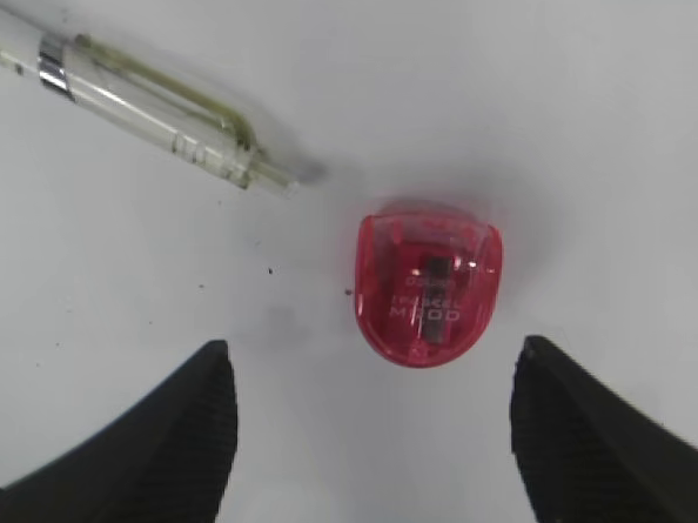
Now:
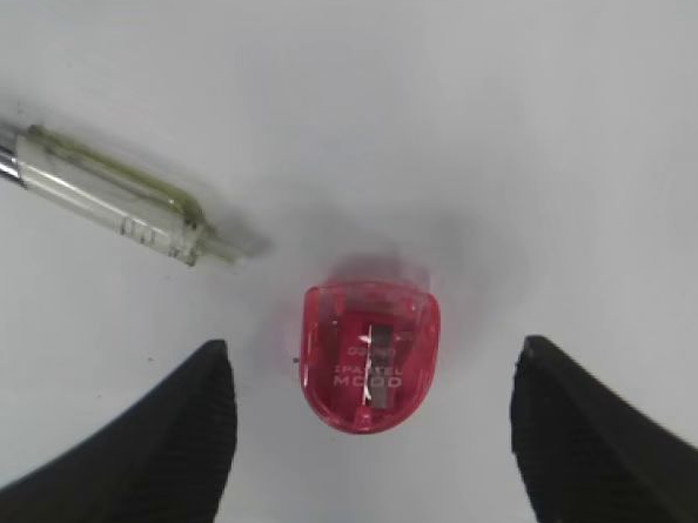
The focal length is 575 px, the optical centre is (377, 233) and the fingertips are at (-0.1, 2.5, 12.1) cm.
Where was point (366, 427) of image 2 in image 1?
[421, 361]
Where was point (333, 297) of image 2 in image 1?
[389, 227]
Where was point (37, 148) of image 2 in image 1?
[84, 59]
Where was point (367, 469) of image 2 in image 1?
[418, 403]
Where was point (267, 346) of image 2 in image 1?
[319, 275]
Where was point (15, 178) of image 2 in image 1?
[63, 89]
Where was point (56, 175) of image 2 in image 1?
[105, 88]
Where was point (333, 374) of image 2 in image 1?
[389, 305]
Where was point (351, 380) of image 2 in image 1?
[408, 311]
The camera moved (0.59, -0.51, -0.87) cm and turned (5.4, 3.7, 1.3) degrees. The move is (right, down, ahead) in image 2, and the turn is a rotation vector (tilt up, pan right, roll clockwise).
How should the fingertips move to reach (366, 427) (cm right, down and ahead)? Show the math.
Same point in image 1: (421, 361)
Lens distortion: small
Without the rotation = (421, 361) rotated by (-5.4, -3.7, -1.3) degrees = (388, 418)
Shift in x = 388 − 366 = 22 px
Pixels from centre = 388 − 377 = 11 px
Depth = (focal length × move right − pixels from centre × move ahead) / shift = (575 × 0.59 − 11 × (-0.87)) / 22 = (339.25 − (-9.57)) / 22 = 348.82 / 22 = 15.9 cm
Right of the camera = (x − centre x) × depth / focal length = (366 − 377) × 15.9 / 575 = -0.3 cm
Down from the camera = (y − centre y) × depth / focal length = (427 − 233) × 15.9 / 575 = 5.4 cm
Offset = (right, down, depth) − fingertips = (-0.3, 5.4, 15.9) − (-0.1, 2.5, 12.1) = (-0.2, 2.9, 3.8) cm
Is that point where the fingertips would close? no
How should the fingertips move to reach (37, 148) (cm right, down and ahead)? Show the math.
Same point in image 1: (84, 59)
Lens distortion: small
Without the rotation = (84, 59) rotated by (-5.4, -3.7, -1.3) degrees = (40, 119)
Shift in y = 119 − 148 = -29 px
Pixels from centre = 119 − 233 = -114 px
Depth = (focal length × move down − pixels from centre × move ahead) / shift = (575 × (-0.51) − (-114) × (-0.87)) / (-29) = (-293.25 − 99.18) / (-29) = -392.43 / (-29) = 13.5 cm
Right of the camera = (x − centre x) × depth / focal length = (37 − 377) × 13.5 / 575 = -8.0 cm
Down from the camera = (y − centre y) × depth / focal length = (148 − 233) × 13.5 / 575 = -2.0 cm
Offset = (right, down, depth) − fingertips = (-8.0, -2.0, 13.5) − (-0.1, 2.5, 12.1) = (-7.9, -4.5, 1.4) cm
Is that point where the fingertips would close? no
